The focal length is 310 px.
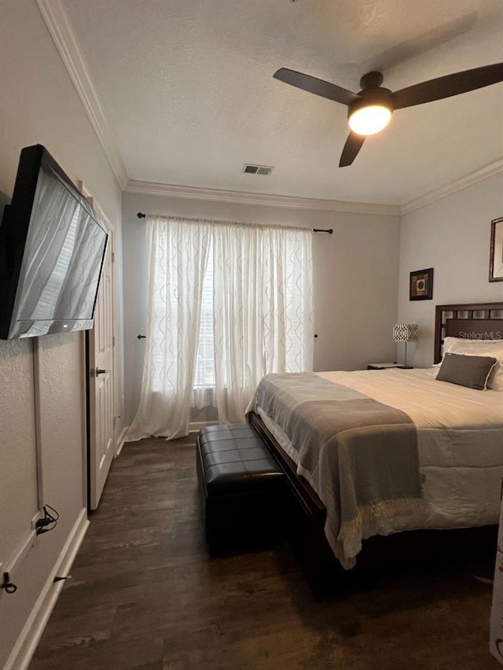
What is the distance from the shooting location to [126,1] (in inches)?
60.5

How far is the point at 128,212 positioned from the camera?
12.0 ft

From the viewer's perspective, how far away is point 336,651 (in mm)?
1350

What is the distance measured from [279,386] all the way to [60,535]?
67.3 inches

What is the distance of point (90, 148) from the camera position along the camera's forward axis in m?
2.29

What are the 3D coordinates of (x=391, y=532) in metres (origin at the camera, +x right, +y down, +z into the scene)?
(0.72, 1.01, 1.61)

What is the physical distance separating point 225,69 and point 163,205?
6.65 feet

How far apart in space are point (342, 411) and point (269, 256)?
2.56m

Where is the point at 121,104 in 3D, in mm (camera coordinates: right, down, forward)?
(-938, -1664, 2266)

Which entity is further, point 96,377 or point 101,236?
point 96,377

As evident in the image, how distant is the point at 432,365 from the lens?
3809 millimetres

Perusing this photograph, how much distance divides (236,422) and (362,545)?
2.40m

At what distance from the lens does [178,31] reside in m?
1.70

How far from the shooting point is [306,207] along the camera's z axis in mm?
4121

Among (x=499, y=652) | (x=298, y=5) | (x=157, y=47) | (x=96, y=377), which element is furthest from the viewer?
(x=96, y=377)

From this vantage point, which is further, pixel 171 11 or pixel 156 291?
pixel 156 291

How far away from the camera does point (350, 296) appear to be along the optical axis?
4.36 m

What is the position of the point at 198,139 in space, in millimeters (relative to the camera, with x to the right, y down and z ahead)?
(-459, -1689, 2717)

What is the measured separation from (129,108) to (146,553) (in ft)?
9.94

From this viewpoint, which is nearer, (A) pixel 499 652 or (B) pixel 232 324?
(A) pixel 499 652

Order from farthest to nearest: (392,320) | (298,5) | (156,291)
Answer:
(392,320)
(156,291)
(298,5)

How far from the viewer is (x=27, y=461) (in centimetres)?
131

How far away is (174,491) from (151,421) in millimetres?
1302
